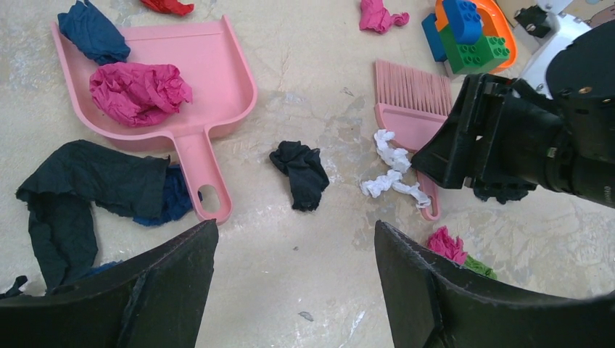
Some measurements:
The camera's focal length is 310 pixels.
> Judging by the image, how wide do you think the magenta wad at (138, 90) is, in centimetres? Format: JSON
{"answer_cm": 4.9}
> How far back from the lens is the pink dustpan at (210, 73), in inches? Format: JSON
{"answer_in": 11.7}
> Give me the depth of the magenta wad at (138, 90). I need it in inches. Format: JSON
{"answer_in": 9.3}
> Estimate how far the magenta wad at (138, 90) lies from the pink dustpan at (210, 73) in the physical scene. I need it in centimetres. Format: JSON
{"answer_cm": 7.8}
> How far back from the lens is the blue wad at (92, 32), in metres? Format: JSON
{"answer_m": 0.238}
